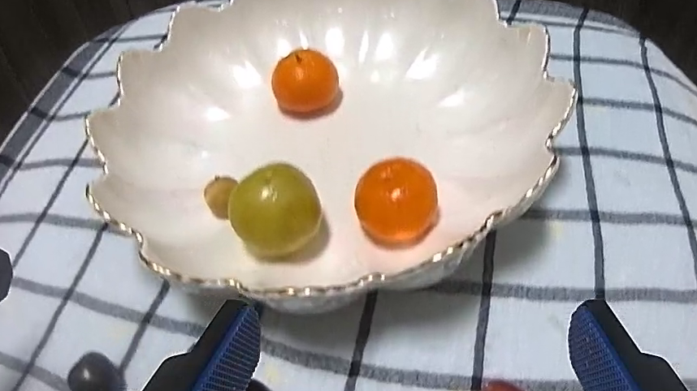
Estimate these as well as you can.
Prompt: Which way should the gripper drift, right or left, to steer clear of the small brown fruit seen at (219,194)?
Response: right

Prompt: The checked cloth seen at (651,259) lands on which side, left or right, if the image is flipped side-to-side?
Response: left

